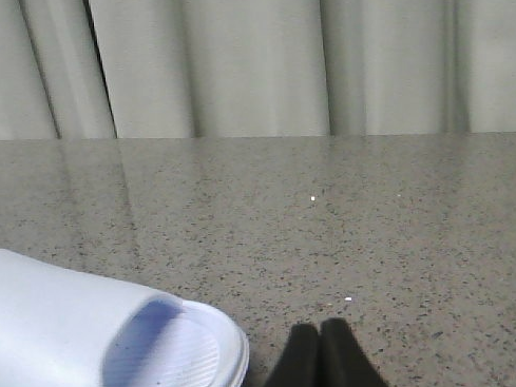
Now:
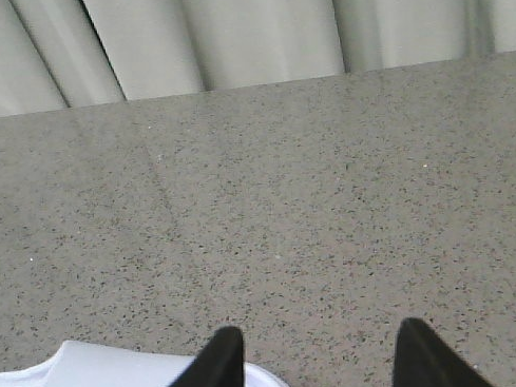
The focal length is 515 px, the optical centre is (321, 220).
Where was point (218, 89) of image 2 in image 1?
[208, 136]
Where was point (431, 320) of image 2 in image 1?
[393, 299]
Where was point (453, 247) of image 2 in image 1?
[420, 249]
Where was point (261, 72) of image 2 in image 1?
[251, 126]
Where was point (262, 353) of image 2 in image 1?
hidden
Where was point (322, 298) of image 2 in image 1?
[282, 278]
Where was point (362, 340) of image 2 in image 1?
[319, 309]
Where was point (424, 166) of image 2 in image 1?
[398, 195]
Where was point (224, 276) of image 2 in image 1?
[183, 257]
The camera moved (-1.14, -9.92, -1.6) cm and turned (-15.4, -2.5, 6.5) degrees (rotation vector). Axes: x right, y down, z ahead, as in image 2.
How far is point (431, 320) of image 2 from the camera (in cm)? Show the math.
Match in image 1: (393, 299)
Lens distortion: small
Corrected for the turn = (393, 299) rotated by (15.4, 2.5, -6.5) degrees = (417, 150)
Parallax in y = 150 - 320 = -170 px
Pixels from centre = 150 - 220 = -70 px
Depth = (focal length * move down - pixels from centre * move ahead) / parallax = (515 * (-9.92) - (-70) * (-1.6)) / (-170) = (-5108.8 - 112) / (-170) = -5220.8 / (-170) = 30.7 cm
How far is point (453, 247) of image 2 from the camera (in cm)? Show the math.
Match in image 1: (420, 249)
Lens distortion: small
Corrected for the turn = (420, 249) rotated by (15.4, 2.5, -6.5) degrees = (441, 95)
Parallax in y = 95 - 247 = -152 px
Pixels from centre = 95 - 220 = -125 px
Depth = (focal length * move down - pixels from centre * move ahead) / parallax = (515 * (-9.92) - (-125) * (-1.6)) / (-152) = (-5108.8 - 200) / (-152) = -5308.8 / (-152) = 34.9 cm
